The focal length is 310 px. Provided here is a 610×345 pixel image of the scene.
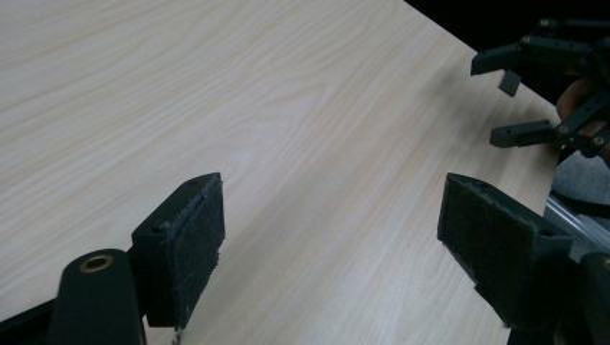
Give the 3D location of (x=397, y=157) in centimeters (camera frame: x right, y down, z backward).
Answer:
(8.3, -1.4, -28.1)

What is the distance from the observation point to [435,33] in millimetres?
395

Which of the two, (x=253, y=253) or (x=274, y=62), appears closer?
(x=253, y=253)

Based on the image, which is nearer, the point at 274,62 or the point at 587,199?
the point at 274,62

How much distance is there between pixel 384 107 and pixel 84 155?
10.01 inches

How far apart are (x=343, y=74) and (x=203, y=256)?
27.4 centimetres

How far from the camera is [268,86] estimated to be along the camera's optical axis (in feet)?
0.93

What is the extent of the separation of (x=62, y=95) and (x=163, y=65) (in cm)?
7.6

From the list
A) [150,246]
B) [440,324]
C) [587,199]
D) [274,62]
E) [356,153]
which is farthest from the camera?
[587,199]

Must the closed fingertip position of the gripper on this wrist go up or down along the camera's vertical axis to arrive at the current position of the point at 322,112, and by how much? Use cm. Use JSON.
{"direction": "up", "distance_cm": 6.2}

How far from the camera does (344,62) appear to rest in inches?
12.87

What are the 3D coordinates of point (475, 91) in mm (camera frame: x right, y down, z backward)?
(197, -95, -359)

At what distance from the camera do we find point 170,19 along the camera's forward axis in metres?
0.29

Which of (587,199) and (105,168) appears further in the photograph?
(587,199)

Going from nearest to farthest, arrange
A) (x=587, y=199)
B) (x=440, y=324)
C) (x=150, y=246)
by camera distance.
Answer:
(x=150, y=246) → (x=440, y=324) → (x=587, y=199)

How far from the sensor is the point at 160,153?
8.86 inches

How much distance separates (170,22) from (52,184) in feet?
0.59

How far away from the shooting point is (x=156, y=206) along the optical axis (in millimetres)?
206

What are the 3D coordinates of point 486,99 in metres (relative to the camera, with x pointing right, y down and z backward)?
(0.209, -0.084, -0.357)

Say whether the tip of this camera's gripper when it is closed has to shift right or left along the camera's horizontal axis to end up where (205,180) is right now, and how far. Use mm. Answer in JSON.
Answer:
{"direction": "left", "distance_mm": 38}

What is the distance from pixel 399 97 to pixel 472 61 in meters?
0.07

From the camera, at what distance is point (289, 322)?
19.3cm

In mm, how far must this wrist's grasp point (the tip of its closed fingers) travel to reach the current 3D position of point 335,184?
137

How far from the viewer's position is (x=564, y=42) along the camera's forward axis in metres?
0.27

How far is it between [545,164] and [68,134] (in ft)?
1.43

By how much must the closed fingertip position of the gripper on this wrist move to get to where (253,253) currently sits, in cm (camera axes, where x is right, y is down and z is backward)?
(-4.4, 4.6, -9.4)

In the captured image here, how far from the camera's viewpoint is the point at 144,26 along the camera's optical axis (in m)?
0.28
